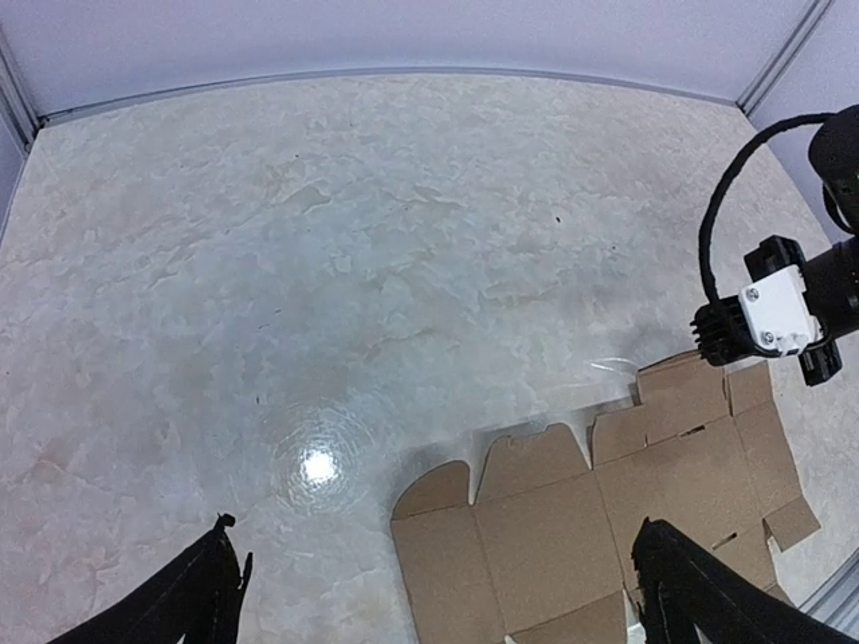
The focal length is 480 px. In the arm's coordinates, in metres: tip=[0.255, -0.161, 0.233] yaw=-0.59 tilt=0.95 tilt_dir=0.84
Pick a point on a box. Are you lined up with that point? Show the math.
Box: pixel (529, 564)
Where the gripper would land if lowered vertically: (372, 552)
Error right in the picture: about 0.111 m
Error up in the picture: about -0.013 m
Picture right, in the arm's axes = (cos(yaw), sin(yaw)) = (cos(-0.59), sin(-0.59)) = (0.831, -0.556)
Picture up, in the arm's axes = (-sin(yaw), cos(yaw)) = (0.556, 0.831)
Move = error right * picture right + error up * picture up = 0.111 * (0.831, -0.556) + (-0.013) * (0.556, 0.831) = (0.085, -0.073) m
Goal = tip + move = (0.255, -0.161) + (0.085, -0.073) = (0.340, -0.234) m
Length of the move = sqrt(0.085^2 + (-0.073)^2) = 0.112 m
Lined up (within 0.02 m)? 0.112 >= 0.02, so no
